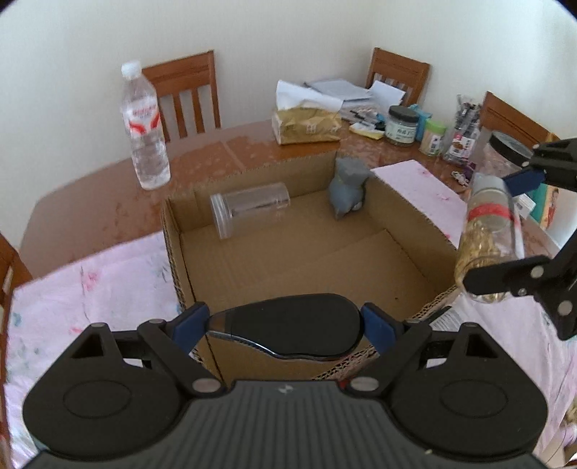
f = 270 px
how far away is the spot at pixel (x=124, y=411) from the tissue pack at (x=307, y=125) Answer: 0.527 metres.
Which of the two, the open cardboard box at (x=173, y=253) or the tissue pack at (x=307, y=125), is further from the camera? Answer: The tissue pack.
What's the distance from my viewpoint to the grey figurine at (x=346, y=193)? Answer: 0.322 metres.
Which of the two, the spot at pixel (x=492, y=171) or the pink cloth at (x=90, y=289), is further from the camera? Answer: The spot at pixel (x=492, y=171).
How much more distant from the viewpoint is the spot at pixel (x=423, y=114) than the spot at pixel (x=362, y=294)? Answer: 0.237 metres.
